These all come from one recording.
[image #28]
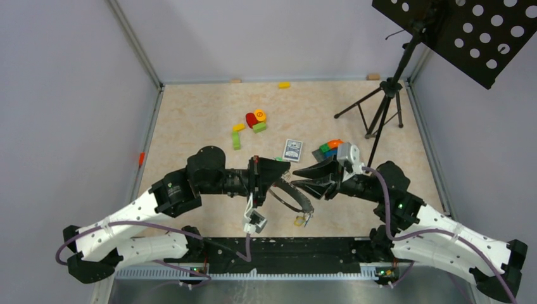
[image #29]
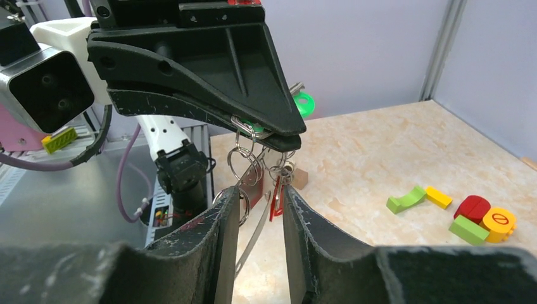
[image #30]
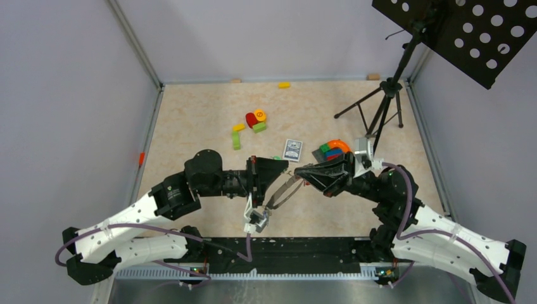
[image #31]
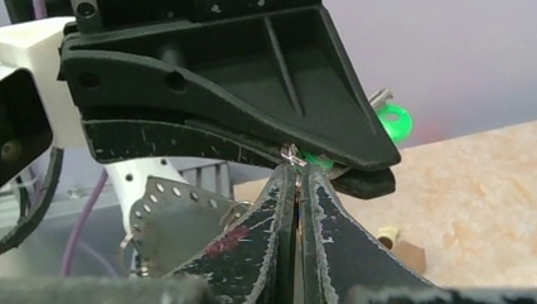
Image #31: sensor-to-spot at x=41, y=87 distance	222 mm
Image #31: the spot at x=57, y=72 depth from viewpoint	221 mm
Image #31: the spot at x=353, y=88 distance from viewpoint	191 mm
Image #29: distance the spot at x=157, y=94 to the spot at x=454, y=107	916 mm
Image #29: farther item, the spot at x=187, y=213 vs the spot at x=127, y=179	the spot at x=127, y=179
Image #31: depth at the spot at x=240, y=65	206 mm
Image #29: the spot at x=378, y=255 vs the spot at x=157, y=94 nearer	the spot at x=378, y=255
